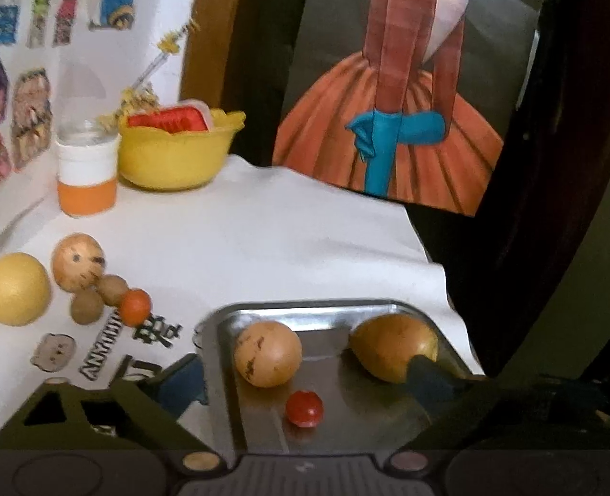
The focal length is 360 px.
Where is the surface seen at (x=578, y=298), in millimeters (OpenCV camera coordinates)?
(639, 106, 640)

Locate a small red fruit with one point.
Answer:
(305, 408)

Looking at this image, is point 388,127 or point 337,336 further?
point 388,127

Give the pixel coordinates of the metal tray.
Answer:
(446, 352)

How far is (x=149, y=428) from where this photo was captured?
0.068m

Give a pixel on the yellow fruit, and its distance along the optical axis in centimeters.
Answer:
[16, 289], 20.1 centimeters

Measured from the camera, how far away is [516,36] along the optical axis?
0.694m

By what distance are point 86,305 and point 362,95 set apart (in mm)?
757

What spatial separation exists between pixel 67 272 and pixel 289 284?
212 mm

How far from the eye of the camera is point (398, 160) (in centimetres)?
87.9

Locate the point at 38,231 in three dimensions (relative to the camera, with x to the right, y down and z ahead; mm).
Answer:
(-309, -25, 327)

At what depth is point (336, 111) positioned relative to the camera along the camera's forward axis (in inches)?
31.95

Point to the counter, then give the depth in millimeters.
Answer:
[255,238], 416 millimeters

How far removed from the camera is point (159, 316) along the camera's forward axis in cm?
27.3

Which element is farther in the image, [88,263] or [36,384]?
[88,263]

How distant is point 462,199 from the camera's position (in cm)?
93.9

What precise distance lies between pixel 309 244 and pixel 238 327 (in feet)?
0.587

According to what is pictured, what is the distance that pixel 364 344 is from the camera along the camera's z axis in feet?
0.832

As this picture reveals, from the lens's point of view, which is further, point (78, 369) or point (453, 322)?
point (453, 322)

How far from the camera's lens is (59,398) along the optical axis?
0.072 m

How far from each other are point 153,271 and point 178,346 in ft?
0.339
